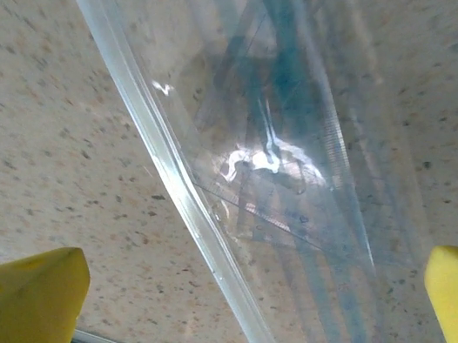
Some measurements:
> Give the two-axis move, ignoring depth, that centers the gripper on the pencil case @ (x=266, y=125). Roughly is fine. Tell me briefly.
It needs 0 cm to the right and 2 cm up.
> How far to go forward till I'm level with the pencil case @ (x=266, y=125)? Roughly is fine. Tell me briefly.
The pencil case @ (x=266, y=125): 4 cm.
